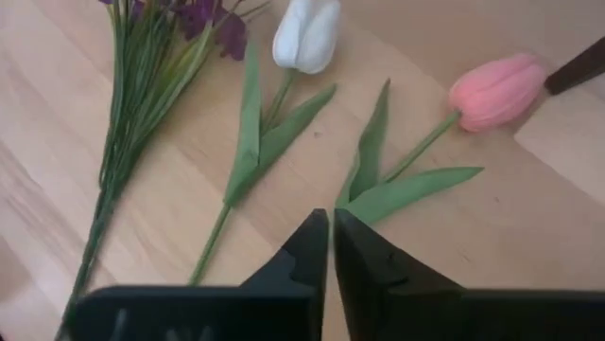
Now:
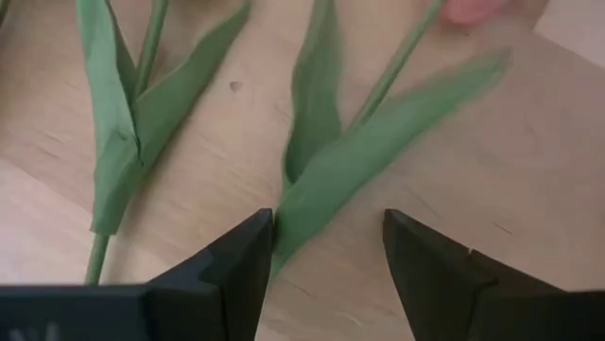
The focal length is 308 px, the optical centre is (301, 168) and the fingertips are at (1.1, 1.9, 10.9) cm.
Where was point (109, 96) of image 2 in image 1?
[250, 132]
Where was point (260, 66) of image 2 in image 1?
[334, 127]
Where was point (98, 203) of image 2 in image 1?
[229, 189]
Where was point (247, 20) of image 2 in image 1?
[330, 99]
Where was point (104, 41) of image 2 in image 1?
[254, 102]
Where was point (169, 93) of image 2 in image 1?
[280, 134]
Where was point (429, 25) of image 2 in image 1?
[449, 127]
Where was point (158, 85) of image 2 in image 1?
[275, 130]
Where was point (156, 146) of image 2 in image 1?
[266, 163]
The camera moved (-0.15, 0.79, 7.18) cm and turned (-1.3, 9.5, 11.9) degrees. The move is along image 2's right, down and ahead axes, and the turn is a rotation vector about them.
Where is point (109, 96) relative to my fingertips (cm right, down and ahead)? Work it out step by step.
In image 1: (250, 132)
Lens distortion: small
With the camera's turn undone = (250, 132) rotated by (1.3, -9.5, -11.9) degrees = (188, 140)
Disparity in x = 188 - 109 = 79 px
Pixels from centre = 188 - 301 = -113 px
Depth = (focal length * move right - pixels from centre * move ahead) / disparity = (308 * (-0.15) - (-113) * 7.18) / 79 = (-46.2 - (-811.34)) / 79 = 765.14 / 79 = 9.7 cm
Right of the camera = (x - centre x) * depth / focal length = (109 - 301) * 9.7 / 308 = -6.0 cm
Down from the camera = (y - centre y) * depth / focal length = (96 - 168) * 9.7 / 308 = -2.3 cm
From the fingertips = (right, down, depth) - fingertips = (-6.0, -2.3, 9.7) - (1.1, 1.9, 10.9) = (-7.1, -4.2, -1.2) cm
Between the fingers? no
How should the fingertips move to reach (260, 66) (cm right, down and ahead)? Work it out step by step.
In image 1: (334, 127)
Lens distortion: small
With the camera's turn undone = (334, 127) rotated by (1.3, -9.5, -11.9) degrees = (273, 119)
Disparity in y = 119 - 66 = 53 px
Pixels from centre = 119 - 168 = -49 px
Depth = (focal length * move down - pixels from centre * move ahead) / disparity = (308 * 0.79 - (-49) * 7.18) / 53 = (243.32 - (-351.82)) / 53 = 595.14 / 53 = 11.2 cm
Right of the camera = (x - centre x) * depth / focal length = (260 - 301) * 11.2 / 308 = -1.5 cm
Down from the camera = (y - centre y) * depth / focal length = (66 - 168) * 11.2 / 308 = -3.7 cm
From the fingertips = (right, down, depth) - fingertips = (-1.5, -3.7, 11.2) - (1.1, 1.9, 10.9) = (-2.6, -5.6, 0.3) cm
Between the fingers? no
